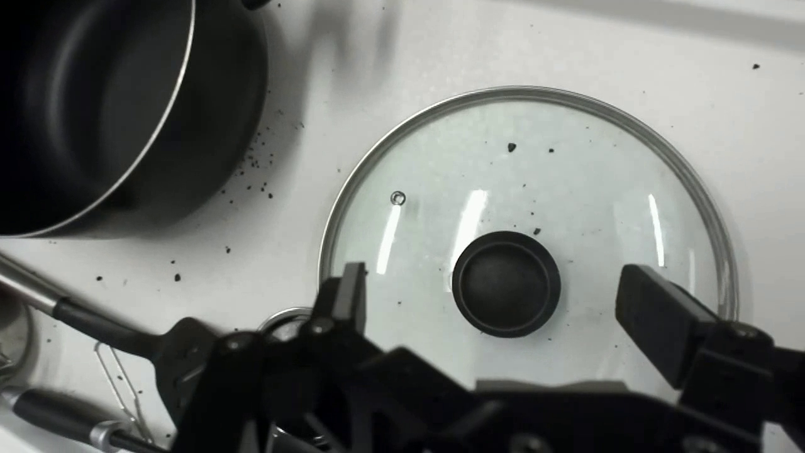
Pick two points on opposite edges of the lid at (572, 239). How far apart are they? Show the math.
True size ≈ 24.5 cm
Endpoints: (326, 230), (730, 245)
Size in pixels = √((730 - 326)² + (245 - 230)²) = 404 px
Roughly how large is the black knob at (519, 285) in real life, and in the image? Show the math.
True size ≈ 5.6 cm
Endpoints: (453, 279), (560, 289)
Size in pixels = √((560 - 453)² + (289 - 279)²) = 107 px
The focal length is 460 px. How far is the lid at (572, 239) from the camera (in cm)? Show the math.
Depth = focal length × true size / size in pixels = 460 × 24.5 / 404 = 27.9 cm
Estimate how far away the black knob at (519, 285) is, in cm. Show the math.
Depth = focal length × true size / size in pixels = 460 × 5.6 / 107 = 24.1 cm
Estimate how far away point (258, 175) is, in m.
0.347
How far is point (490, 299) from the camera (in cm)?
24.2
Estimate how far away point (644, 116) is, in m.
0.278
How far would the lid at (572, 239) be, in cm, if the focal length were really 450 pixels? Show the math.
Depth = focal length × true size / size in pixels = 450 × 24.5 / 404 = 27.3 cm
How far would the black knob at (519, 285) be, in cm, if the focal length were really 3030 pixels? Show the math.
Depth = focal length × true size / size in pixels = 3030 × 5.6 / 107 = 158.6 cm
